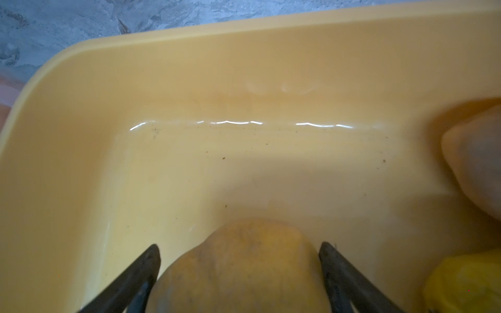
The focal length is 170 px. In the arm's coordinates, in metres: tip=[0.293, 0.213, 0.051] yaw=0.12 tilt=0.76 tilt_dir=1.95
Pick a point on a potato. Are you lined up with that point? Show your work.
Potato: pixel (238, 271)
Where the gripper would land if it went straight down: (241, 254)
Gap right in the picture ≈ 0.004 m
Gap up in the picture ≈ 0.000 m
Picture right, in the arm's axes = (cos(yaw), sin(yaw)) = (cos(0.12), sin(0.12)) = (0.993, 0.120)
Picture up, in the arm's axes = (-sin(yaw), cos(yaw)) = (-0.120, 0.993)
Move = gap right * picture right + gap up * picture up = 0.004 * (0.993, 0.120) + 0.000 * (-0.120, 0.993) = (0.004, 0.000) m
Goal = tip + move = (0.293, 0.213) + (0.004, 0.000) = (0.297, 0.213) m
Distance to move = sqrt(0.004^2 + 0.000^2) = 0.004 m
Lined up (within 0.02 m)? 0.004 < 0.02, so yes
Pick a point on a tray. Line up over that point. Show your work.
Tray: pixel (189, 81)
Where the gripper would land if it went straight down: (241, 254)
Gap right in the picture ≈ -0.038 m
Gap up in the picture ≈ 0.103 m
Picture right, in the arm's axes = (cos(yaw), sin(yaw)) = (cos(0.12), sin(0.12)) = (0.993, 0.120)
Picture up, in the arm's axes = (-sin(yaw), cos(yaw)) = (-0.120, 0.993)
Move = gap right * picture right + gap up * picture up = -0.038 * (0.993, 0.120) + 0.103 * (-0.120, 0.993) = (-0.050, 0.098) m
Goal = tip + move = (0.293, 0.213) + (-0.050, 0.098) = (0.243, 0.311) m
Distance to move = sqrt((-0.050)^2 + 0.098^2) = 0.110 m
Lined up before the move (within 0.02 m)? 0.110 >= 0.02, so no
